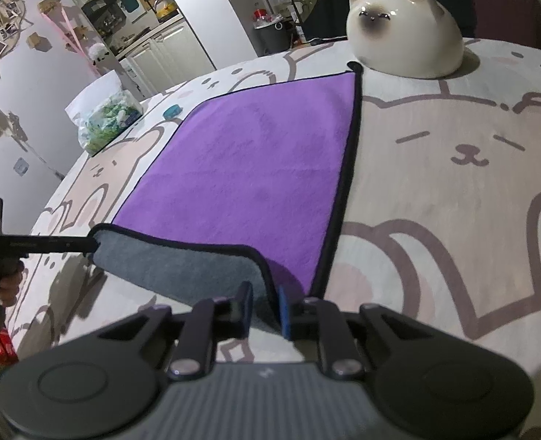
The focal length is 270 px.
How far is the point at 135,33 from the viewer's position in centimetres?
228.8

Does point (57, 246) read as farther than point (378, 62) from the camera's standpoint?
No

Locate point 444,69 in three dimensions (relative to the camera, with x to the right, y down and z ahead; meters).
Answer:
(0.211, -0.183, 0.242)

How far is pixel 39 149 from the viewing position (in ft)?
2.414

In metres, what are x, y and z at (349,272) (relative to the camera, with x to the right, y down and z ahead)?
(0.052, 0.035, 0.173)

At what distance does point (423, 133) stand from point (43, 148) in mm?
1162

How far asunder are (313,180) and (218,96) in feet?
0.969

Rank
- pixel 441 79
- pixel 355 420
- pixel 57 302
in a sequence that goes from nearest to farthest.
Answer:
pixel 355 420 < pixel 441 79 < pixel 57 302

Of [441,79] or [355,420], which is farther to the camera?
[441,79]

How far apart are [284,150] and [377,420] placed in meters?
0.254

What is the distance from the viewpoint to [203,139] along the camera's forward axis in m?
0.348

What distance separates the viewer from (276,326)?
150 mm

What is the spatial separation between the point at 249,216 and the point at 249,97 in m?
0.230

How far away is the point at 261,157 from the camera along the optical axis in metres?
0.275

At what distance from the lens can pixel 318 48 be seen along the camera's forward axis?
42.0cm

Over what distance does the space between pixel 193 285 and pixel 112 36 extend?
3.657m

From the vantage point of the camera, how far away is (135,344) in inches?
2.41

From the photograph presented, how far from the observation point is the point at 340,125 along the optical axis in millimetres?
257

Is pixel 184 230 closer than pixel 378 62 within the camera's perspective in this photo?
Yes

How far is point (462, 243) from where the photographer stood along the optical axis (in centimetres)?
14.9

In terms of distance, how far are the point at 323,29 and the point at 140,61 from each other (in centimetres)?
178.4

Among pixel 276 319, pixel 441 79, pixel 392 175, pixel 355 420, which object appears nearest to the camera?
pixel 355 420

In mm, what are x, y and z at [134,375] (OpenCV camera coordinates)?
(-31, 35, 48)
